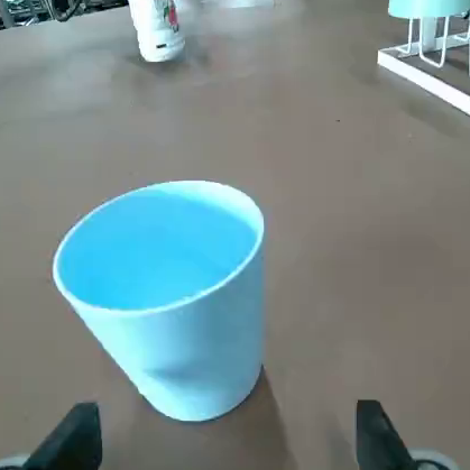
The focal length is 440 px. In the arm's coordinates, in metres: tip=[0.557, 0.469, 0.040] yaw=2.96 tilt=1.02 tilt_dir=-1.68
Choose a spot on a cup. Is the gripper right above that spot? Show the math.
Cup: pixel (158, 269)
Where the gripper would land: (246, 454)
Offset right in the image: about -0.035 m
Offset up in the image: about 0.061 m
Image right, in the arm's axes = (cos(yaw), sin(yaw)) = (cos(2.96), sin(2.96)) = (-0.984, 0.181)
Image up, in the arm's axes = (-sin(yaw), cos(yaw)) = (-0.181, -0.984)
Move = offset right * image right + offset up * image up = -0.035 * (-0.984, 0.181) + 0.061 * (-0.181, -0.984) = (0.023, -0.066) m
New position = tip + move = (0.557, 0.469) + (0.023, -0.066) = (0.580, 0.403) m
Distance to move = sqrt(0.023^2 + (-0.066)^2) = 0.070 m
Lined up (within 0.02 m)? 0.070 >= 0.02, so no
